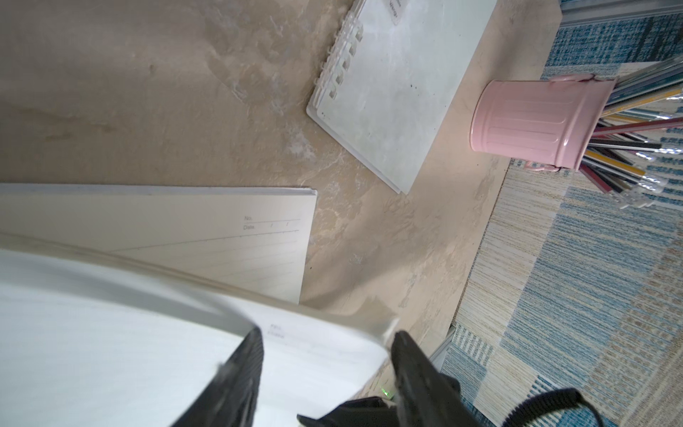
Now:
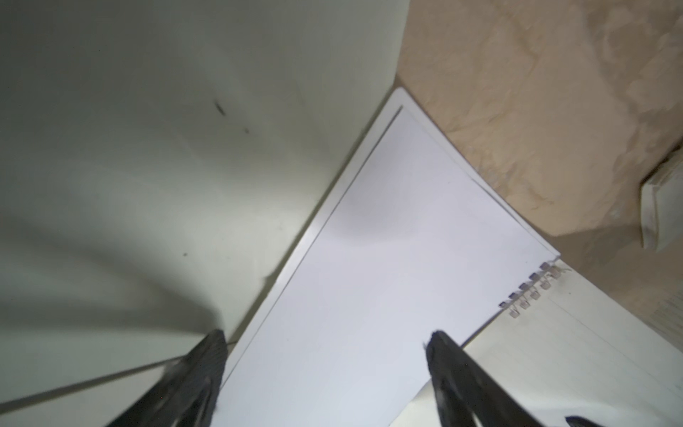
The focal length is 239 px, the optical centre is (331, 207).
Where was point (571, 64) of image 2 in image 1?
out of view
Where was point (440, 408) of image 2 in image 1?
moved
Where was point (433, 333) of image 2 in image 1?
moved
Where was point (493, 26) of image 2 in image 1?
out of view
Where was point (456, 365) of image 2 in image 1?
on the gripper
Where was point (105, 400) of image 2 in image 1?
out of view
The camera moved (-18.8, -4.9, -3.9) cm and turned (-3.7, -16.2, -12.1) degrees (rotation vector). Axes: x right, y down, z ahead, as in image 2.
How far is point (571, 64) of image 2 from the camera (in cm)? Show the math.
In image 1: out of view, so can't triangulate
Estimated depth ≈ 10.5 cm
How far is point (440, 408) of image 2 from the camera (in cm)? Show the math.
In image 1: it moved, so can't triangulate
Estimated depth ≈ 8.7 cm
